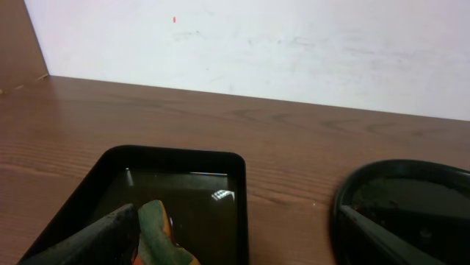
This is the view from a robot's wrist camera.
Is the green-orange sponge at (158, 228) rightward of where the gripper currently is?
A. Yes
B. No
B
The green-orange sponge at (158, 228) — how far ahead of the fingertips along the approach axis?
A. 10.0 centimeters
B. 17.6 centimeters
A
